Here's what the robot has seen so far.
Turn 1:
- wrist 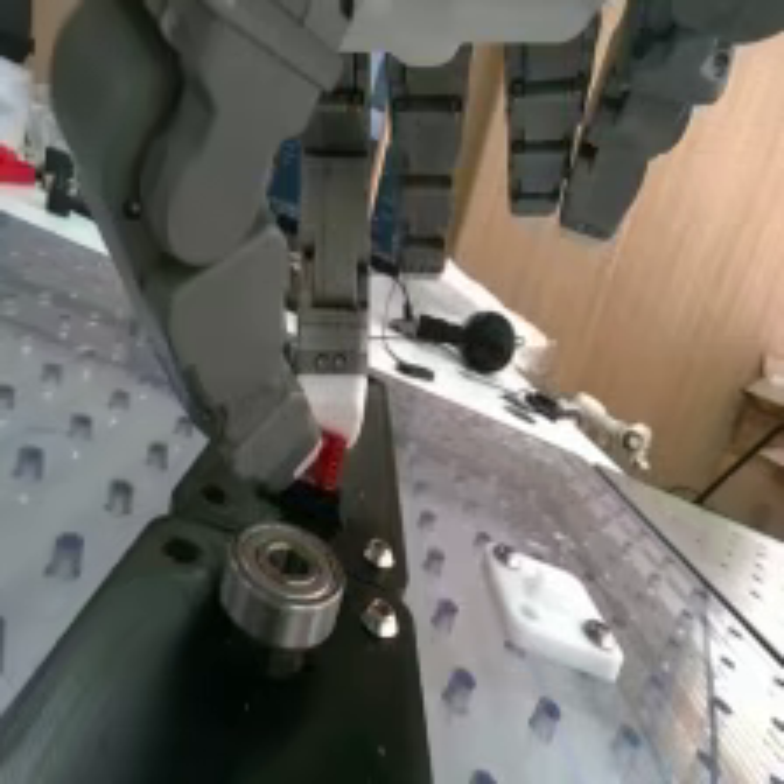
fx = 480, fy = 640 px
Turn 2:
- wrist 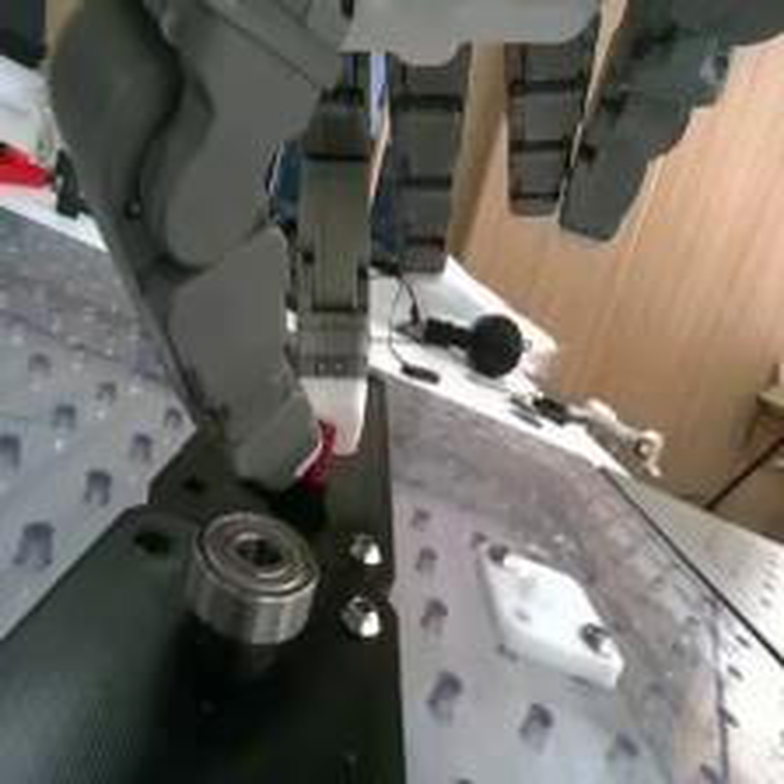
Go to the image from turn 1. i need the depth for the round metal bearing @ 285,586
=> 0.090 m
